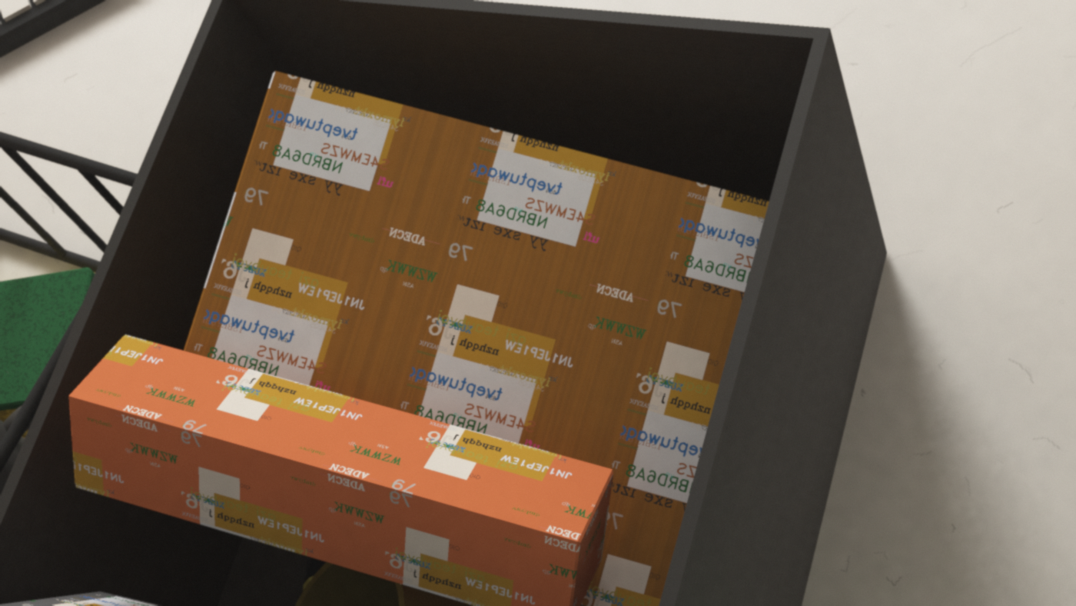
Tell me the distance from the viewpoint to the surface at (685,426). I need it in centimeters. Approximately 68.2 cm.
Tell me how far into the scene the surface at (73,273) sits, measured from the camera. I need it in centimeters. 90.8 cm or so.
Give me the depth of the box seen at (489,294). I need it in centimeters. About 69.5 cm.
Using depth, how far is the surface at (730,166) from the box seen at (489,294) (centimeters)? Estimated: 14.9 cm.
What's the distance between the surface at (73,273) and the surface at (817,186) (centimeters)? Close to 38.8 cm.
